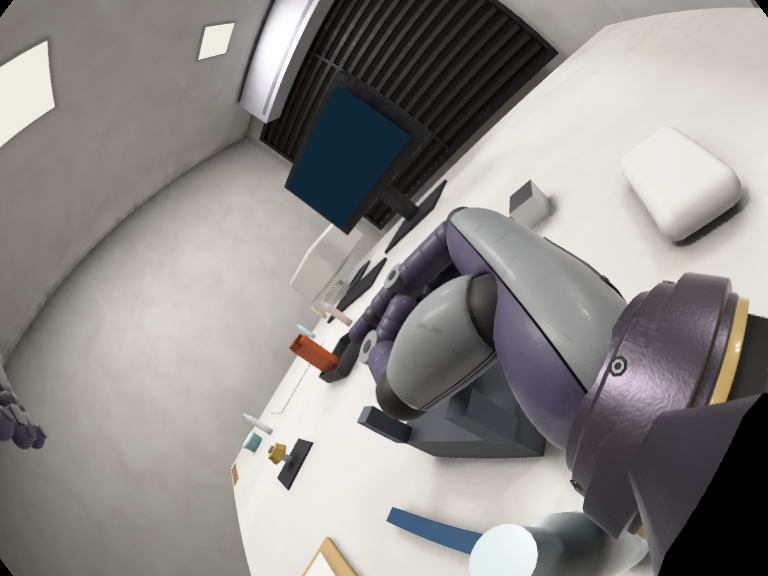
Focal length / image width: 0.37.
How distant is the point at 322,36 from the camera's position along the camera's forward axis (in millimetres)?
1785

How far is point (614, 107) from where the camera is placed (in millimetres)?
301

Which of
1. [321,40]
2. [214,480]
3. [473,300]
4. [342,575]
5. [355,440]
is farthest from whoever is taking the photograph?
[321,40]

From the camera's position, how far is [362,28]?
1.657 m

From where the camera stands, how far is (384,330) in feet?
0.462

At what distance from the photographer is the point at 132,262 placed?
1.807m

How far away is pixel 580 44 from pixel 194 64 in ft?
9.951

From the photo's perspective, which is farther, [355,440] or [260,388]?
[260,388]

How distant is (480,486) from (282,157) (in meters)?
3.680

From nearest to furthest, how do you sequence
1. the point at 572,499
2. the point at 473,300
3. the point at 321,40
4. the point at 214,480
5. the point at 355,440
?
the point at 473,300
the point at 572,499
the point at 355,440
the point at 214,480
the point at 321,40

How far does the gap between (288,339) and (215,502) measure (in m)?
1.566

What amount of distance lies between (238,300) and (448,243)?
251.8cm

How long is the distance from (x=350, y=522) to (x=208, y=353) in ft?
7.216

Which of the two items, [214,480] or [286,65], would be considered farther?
[286,65]

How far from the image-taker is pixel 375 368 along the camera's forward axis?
0.404ft

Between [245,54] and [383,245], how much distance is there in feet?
7.773

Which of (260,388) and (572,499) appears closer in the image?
(572,499)

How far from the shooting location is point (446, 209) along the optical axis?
88.2 cm

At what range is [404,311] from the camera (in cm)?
13.9

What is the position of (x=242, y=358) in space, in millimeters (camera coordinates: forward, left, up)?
(2088, 1167, -582)

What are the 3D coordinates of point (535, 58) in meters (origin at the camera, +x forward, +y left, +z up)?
(1.417, -1.142, 1.730)

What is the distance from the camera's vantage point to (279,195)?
2949 millimetres

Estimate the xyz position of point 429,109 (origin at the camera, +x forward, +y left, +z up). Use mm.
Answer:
(2082, -391, 1535)
